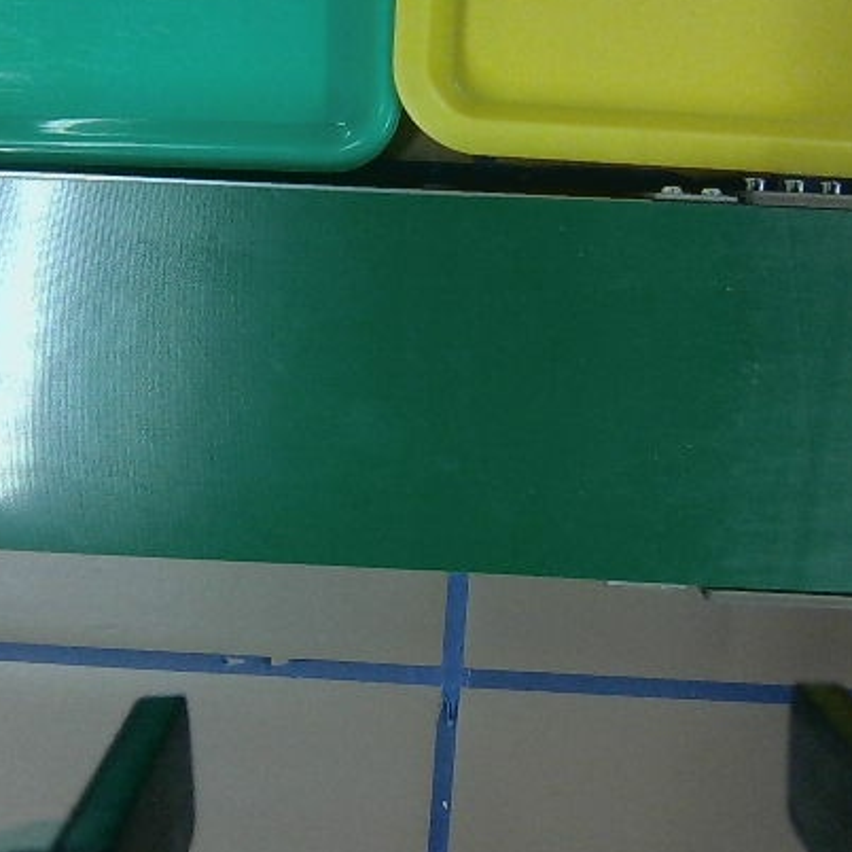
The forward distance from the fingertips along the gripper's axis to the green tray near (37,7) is 28.6 cm.
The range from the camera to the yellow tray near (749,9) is 41.8 cm.
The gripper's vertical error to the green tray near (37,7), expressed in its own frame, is 17.9 cm up.
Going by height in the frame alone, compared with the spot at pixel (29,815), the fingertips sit higher.
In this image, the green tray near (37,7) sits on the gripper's left.
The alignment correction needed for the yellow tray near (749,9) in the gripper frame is 13.1 cm right and 17.6 cm up.
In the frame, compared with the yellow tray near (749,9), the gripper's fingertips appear lower.
